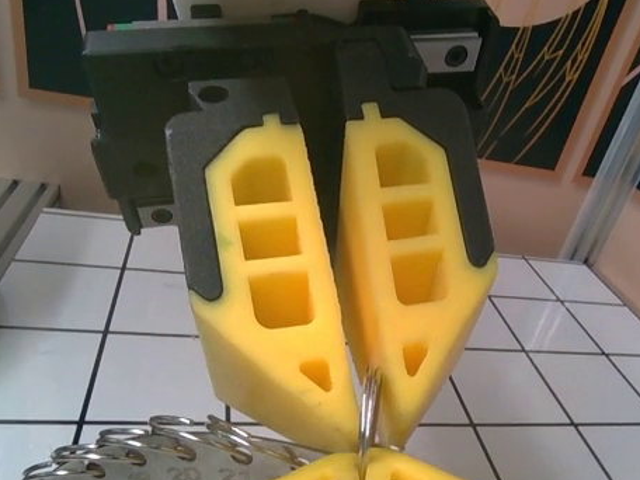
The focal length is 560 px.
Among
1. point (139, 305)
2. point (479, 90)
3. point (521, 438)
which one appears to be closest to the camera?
point (479, 90)

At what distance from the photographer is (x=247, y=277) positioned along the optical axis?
9.9cm

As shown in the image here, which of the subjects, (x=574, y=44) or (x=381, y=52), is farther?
(x=574, y=44)

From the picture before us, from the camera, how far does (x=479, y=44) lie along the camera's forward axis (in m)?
0.142

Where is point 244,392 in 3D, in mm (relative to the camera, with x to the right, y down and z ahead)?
(-14, 29, 104)

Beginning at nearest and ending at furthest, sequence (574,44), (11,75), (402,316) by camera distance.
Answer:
(402,316), (11,75), (574,44)

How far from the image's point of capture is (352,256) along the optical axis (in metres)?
0.112

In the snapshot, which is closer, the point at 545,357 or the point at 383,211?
the point at 383,211

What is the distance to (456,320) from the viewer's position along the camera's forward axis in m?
0.100

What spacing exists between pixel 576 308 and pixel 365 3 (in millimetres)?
610

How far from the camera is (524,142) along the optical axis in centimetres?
73.5

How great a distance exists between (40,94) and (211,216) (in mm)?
616

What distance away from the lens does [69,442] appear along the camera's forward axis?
0.366m

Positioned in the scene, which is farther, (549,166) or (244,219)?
(549,166)

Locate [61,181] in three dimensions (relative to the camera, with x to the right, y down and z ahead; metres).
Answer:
(-0.306, -0.068, 0.679)

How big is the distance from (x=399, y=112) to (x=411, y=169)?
0.012 metres

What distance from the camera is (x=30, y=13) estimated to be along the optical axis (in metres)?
0.590

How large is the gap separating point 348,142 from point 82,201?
651mm

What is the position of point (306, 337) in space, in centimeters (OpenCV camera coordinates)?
(-0.2, 1.7, 9.6)

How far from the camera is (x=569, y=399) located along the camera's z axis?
1.625 ft

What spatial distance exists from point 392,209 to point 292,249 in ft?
0.068

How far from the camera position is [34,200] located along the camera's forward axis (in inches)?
25.12

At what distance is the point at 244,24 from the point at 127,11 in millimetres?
538
